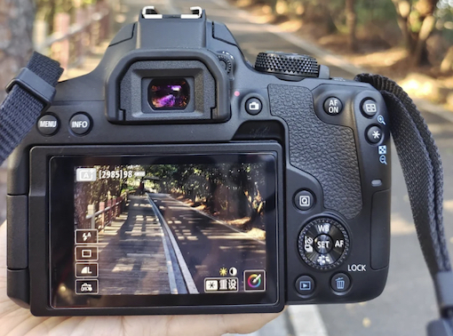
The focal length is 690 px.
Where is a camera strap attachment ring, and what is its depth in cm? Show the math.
Pixel: (34, 86)
Endpoints: (16, 76), (53, 97)
Size in pixels = sqrt((53 - 16)**2 + (97 - 76)**2) = 43 px
Actual size ~ 1.4 cm
Distance from the camera = focal length * actual size / size in pixels = 690 * 1.4 / 43 = 22.5 cm
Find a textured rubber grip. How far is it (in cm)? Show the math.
Pixel: (320, 148)
Endpoints: (275, 84), (359, 211)
Size in pixels = sqrt((359 - 275)**2 + (211 - 84)**2) = 152 px
Actual size ~ 5.3 cm
Distance from the camera = focal length * actual size / size in pixels = 690 * 5.3 / 152 = 24.1 cm
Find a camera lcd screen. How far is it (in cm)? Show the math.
Pixel: (162, 229)
Endpoints: (52, 235), (274, 224)
Size in pixels = sqrt((274 - 52)**2 + (235 - 224)**2) = 222 px
Actual size ~ 7.7 cm
Distance from the camera = focal length * actual size / size in pixels = 690 * 7.7 / 222 = 23.9 cm
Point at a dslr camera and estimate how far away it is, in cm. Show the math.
Pixel: (199, 183)
Endpoints: (7, 199), (388, 167)
Size in pixels = sqrt((388 - 7)**2 + (199 - 167)**2) = 382 px
Actual size ~ 13.3 cm
Distance from the camera = focal length * actual size / size in pixels = 690 * 13.3 / 382 = 24.0 cm
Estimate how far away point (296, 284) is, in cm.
24.7
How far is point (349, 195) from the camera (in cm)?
24.5
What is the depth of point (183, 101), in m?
0.240
